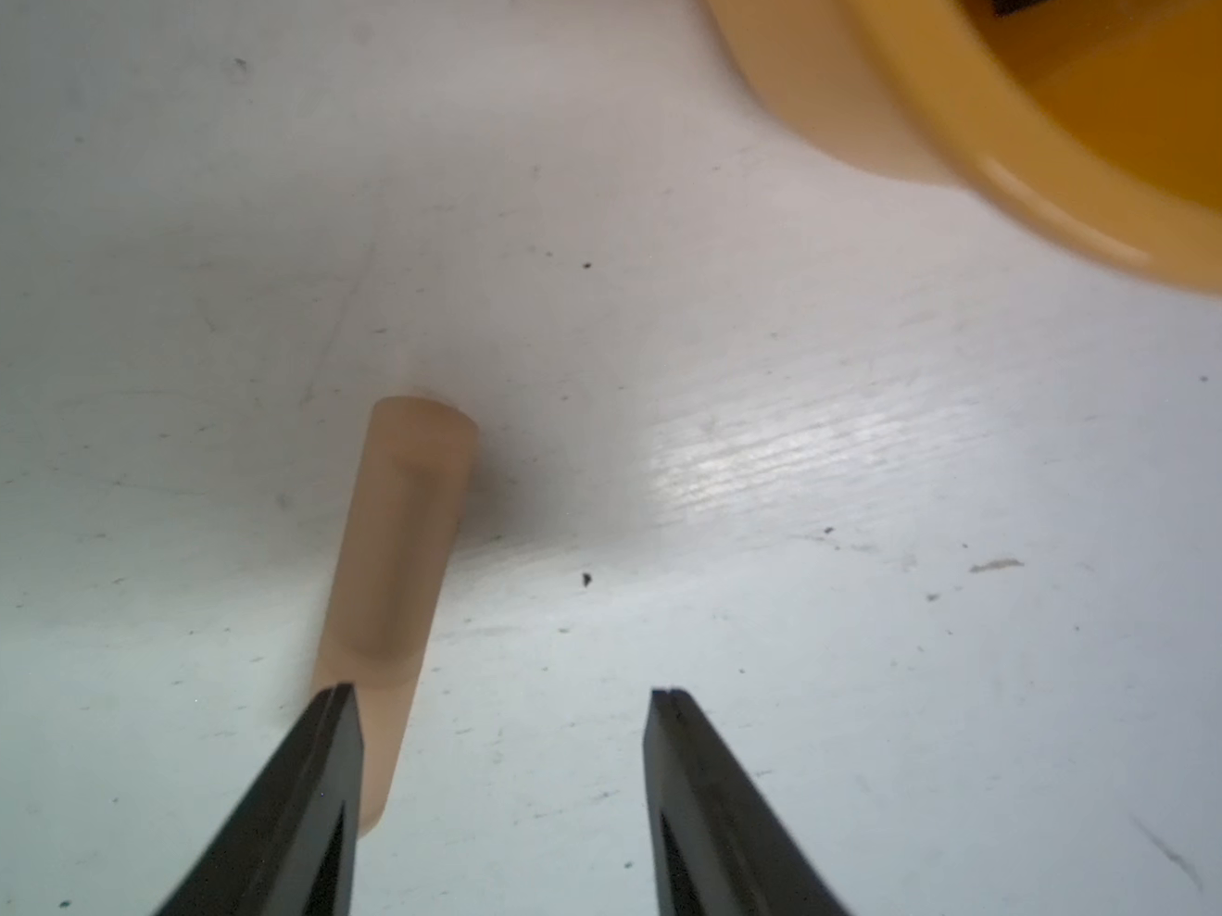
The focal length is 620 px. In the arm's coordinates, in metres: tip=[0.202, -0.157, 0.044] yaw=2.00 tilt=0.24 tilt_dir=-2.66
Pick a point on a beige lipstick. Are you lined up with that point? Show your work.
Beige lipstick: pixel (402, 555)
Spot straight below the gripper: (526, 583)
Offset right in the image ≈ -0.024 m
Offset up in the image ≈ 0.010 m
Image right, in the arm's axes = (cos(yaw), sin(yaw)) = (cos(2.00), sin(2.00)) = (-0.416, 0.909)
Image up, in the arm's axes = (-sin(yaw), cos(yaw)) = (-0.909, -0.416)
Move = offset right × image right + offset up × image up = -0.024 × (-0.416, 0.909) + 0.010 × (-0.909, -0.416) = (0.001, -0.026) m
Target = tip + move = (0.202, -0.157) + (0.001, -0.026) = (0.203, -0.183) m
Distance to move = √(0.001² + (-0.026)²) = 0.026 m
Lined up (within 0.02 m)? 0.026 ≥ 0.02, so no
